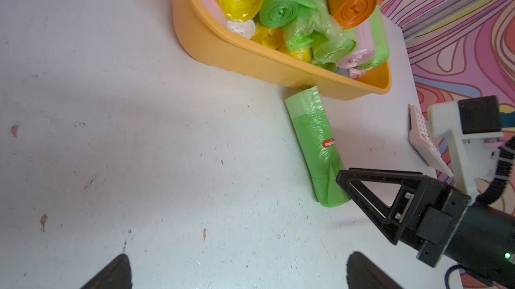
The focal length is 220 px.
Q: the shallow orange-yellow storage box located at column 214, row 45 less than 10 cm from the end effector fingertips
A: no
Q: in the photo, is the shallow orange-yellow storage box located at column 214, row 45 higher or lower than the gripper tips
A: higher
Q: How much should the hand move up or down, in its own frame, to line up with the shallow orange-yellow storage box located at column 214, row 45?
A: 7.3 cm up
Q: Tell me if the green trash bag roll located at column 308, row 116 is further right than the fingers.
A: yes
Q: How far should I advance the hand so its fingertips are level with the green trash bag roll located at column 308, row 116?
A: 20.2 cm
